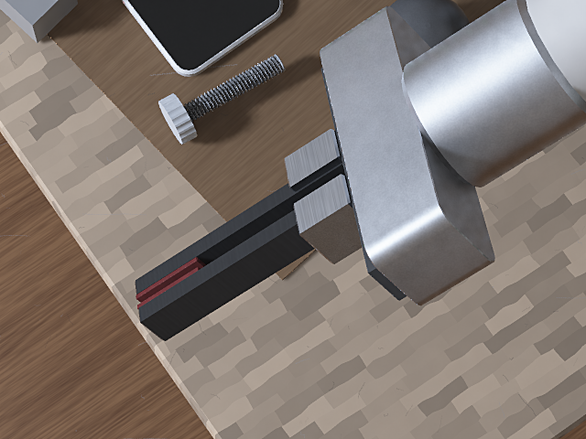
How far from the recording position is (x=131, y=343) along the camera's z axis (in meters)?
2.175

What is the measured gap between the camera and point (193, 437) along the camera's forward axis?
2.156 meters

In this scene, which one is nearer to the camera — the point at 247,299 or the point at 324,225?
the point at 324,225

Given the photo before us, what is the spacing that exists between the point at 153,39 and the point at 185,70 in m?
0.027

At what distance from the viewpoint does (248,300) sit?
1.351 metres

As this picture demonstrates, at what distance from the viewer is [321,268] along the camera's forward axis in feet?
4.450

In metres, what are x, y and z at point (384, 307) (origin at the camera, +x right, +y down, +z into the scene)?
(0.053, 0.051, 1.352)

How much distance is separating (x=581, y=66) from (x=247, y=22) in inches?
17.94

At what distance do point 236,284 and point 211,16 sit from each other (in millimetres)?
381

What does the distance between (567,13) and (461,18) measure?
1.293 feet

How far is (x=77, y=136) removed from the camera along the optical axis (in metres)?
1.371

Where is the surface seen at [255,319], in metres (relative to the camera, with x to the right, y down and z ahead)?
(-0.022, 0.058, 1.349)

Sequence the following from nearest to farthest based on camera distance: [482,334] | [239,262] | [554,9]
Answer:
[554,9]
[239,262]
[482,334]

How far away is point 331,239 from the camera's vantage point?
3.287 feet

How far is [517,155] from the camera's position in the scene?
976 mm

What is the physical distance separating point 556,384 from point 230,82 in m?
0.258

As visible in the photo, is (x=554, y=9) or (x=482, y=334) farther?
(x=482, y=334)

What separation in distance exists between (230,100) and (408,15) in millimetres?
116

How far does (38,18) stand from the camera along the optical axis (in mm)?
1349

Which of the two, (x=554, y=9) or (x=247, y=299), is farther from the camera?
(x=247, y=299)

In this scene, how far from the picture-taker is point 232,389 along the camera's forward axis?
1.339 m

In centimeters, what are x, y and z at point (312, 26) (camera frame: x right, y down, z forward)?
(1.2, -11.5, 138.8)

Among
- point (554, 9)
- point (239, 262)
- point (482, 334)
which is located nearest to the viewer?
point (554, 9)
